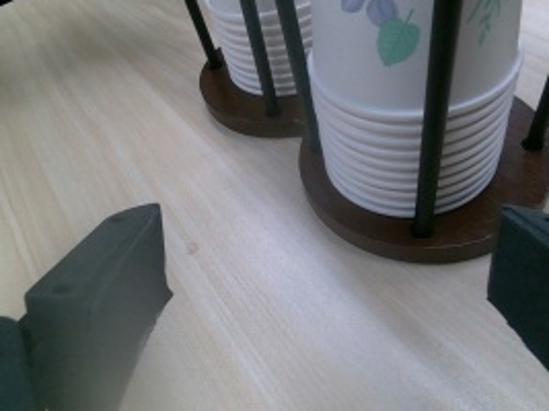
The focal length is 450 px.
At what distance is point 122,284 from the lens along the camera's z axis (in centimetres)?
7.5

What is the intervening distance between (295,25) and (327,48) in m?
0.03

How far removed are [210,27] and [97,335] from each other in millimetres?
301

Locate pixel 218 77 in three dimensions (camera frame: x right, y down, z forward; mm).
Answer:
(-32, -76, 263)

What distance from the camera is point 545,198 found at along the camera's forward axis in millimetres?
169

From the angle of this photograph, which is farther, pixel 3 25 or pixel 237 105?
pixel 3 25

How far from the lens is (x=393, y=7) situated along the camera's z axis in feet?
0.38

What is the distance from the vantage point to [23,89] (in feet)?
1.08

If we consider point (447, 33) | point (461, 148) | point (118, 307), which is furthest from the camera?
point (461, 148)

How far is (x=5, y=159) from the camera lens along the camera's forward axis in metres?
0.28

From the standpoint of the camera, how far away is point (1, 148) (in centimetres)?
28.5

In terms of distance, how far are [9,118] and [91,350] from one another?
298mm

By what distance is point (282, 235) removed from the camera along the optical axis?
0.638ft

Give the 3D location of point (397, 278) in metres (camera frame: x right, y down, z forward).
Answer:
(0.047, 0.028, 0.170)

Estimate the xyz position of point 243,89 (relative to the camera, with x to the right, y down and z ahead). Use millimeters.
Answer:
(-17, -64, 246)

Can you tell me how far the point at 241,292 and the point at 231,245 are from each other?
2.4cm

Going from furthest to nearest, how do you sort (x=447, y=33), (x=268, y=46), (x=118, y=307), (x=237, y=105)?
(x=237, y=105) > (x=268, y=46) > (x=447, y=33) > (x=118, y=307)

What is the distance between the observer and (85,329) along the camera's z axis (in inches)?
2.55

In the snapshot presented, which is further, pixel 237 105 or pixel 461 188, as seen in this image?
pixel 237 105

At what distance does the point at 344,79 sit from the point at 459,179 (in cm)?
5.7

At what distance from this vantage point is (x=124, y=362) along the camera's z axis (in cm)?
7.5

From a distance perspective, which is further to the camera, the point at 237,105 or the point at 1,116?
the point at 1,116

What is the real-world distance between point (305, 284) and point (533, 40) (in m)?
0.19
